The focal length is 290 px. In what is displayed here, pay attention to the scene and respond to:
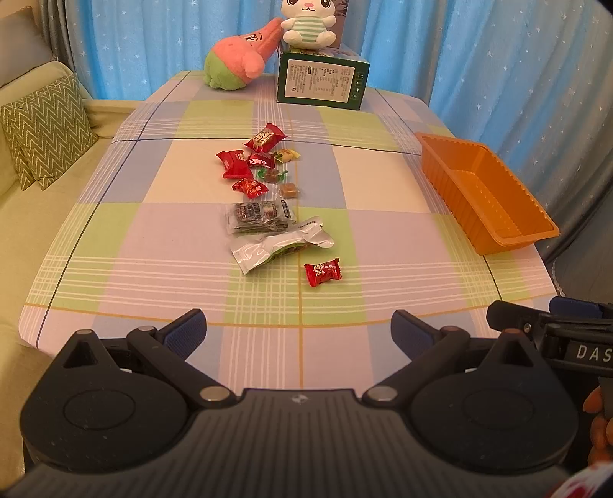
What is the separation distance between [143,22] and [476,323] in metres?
1.409

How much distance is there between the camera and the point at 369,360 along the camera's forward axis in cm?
26.7

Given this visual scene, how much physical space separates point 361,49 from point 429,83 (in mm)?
246

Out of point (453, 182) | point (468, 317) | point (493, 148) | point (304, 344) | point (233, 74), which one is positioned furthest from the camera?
point (493, 148)

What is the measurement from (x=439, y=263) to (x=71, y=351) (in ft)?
1.309

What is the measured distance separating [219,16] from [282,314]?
994 millimetres

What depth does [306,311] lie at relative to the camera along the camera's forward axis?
296 millimetres

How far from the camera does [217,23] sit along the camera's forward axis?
2.481 ft

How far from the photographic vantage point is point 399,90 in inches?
34.31

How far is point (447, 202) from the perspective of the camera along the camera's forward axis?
1.451ft

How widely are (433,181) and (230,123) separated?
401mm

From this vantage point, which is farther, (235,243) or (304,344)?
(235,243)

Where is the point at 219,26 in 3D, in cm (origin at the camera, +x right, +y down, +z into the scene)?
(-27.5, -75.2, 76.4)

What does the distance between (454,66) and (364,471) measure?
109.3cm

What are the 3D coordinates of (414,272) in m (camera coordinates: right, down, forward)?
(0.149, 0.038, 0.348)

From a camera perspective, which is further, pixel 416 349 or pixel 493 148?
pixel 493 148

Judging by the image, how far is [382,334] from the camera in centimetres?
28.7

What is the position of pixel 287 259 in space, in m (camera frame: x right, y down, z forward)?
(-0.013, 0.020, 0.336)

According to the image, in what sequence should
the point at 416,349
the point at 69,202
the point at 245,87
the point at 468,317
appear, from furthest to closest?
the point at 69,202
the point at 245,87
the point at 468,317
the point at 416,349

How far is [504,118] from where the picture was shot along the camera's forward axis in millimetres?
800

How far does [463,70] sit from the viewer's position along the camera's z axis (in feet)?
2.465

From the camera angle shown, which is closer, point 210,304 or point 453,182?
point 210,304

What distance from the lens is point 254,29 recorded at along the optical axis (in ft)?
2.630
